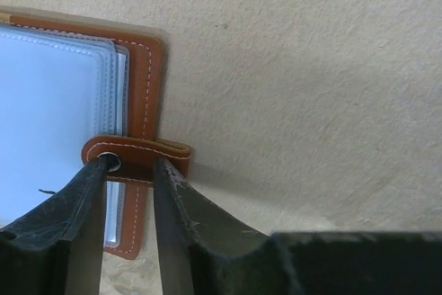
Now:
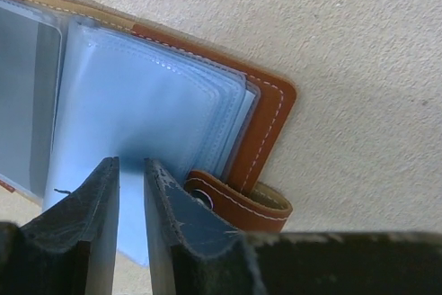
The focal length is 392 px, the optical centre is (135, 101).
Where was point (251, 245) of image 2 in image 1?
on the gripper
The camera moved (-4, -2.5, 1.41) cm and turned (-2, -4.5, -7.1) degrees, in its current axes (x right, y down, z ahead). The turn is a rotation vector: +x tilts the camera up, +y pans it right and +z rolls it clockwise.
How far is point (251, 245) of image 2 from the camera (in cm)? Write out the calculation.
In image 1: it moves with the camera, so can't triangulate
Estimated depth ≈ 3.2 cm
